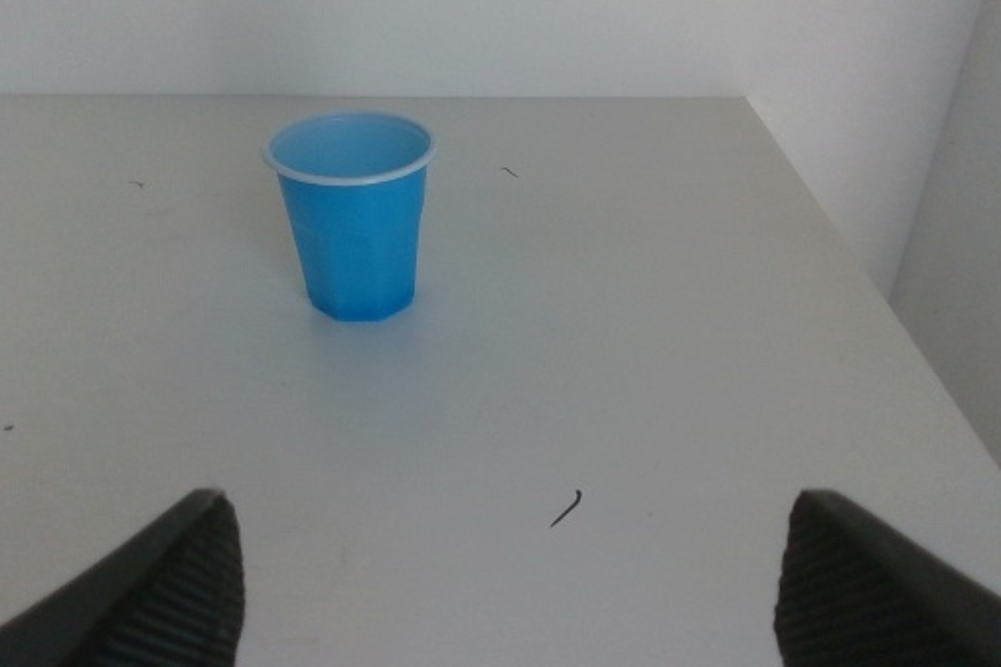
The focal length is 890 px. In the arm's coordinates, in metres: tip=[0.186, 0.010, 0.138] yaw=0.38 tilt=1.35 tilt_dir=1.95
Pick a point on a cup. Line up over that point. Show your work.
Cup: at (348, 156)
Spot straight below the gripper: below the picture
Offset right in the picture ~ -0.063 m
Offset up in the picture ~ 0.293 m
Picture right, in the arm's axes = (cos(yaw), sin(yaw)) = (cos(0.38), sin(0.38)) = (0.929, 0.371)
Picture up, in the arm's axes = (-sin(yaw), cos(yaw)) = (-0.371, 0.929)
Move = offset right * picture right + offset up * picture up = -0.063 * (0.929, 0.371) + 0.293 * (-0.371, 0.929) = (-0.167, 0.249) m
New position = tip + move = (0.186, 0.010) + (-0.167, 0.249) = (0.019, 0.259) m
Length of the move = sqrt((-0.167)**2 + 0.249**2) = 0.300 m
Lined up to begin with (within 0.02 m)? 0.300 >= 0.02, so no
